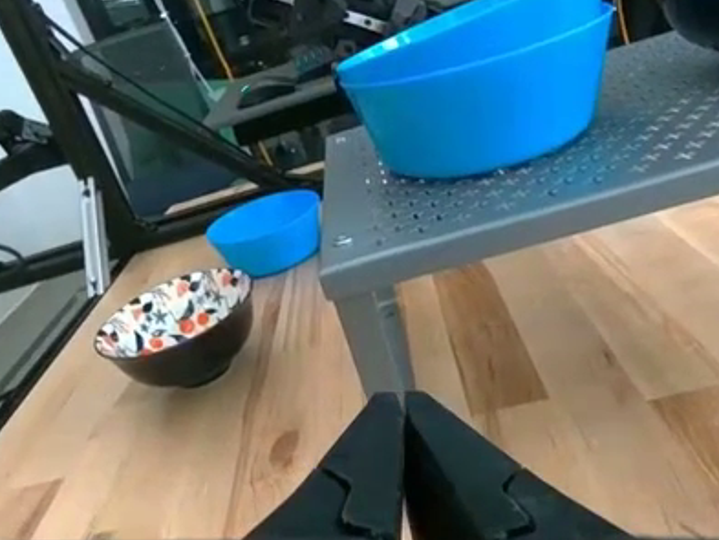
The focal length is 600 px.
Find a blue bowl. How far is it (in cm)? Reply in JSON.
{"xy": [471, 119], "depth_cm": 23.2}
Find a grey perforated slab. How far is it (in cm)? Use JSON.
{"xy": [701, 130], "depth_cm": 22.7}
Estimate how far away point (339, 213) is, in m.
0.263
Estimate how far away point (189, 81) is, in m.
2.938
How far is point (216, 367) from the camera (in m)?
0.423
